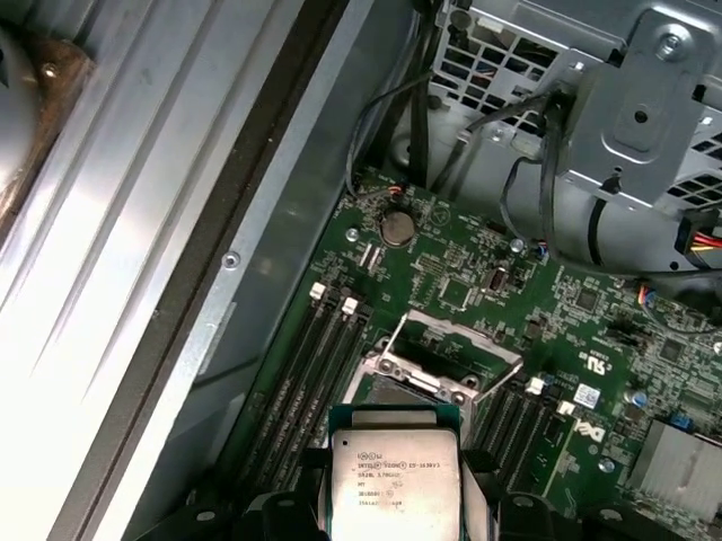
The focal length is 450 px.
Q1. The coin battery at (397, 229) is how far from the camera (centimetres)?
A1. 27.0

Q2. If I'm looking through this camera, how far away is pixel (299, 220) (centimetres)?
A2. 21.3

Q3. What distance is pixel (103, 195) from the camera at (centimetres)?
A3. 30.6

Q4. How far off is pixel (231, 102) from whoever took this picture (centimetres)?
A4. 30.7

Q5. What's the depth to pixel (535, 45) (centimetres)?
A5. 20.7

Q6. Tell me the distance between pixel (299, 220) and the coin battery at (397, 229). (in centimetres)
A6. 7.7

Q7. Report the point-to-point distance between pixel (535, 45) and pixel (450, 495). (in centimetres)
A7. 19.7

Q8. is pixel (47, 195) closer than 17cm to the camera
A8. no

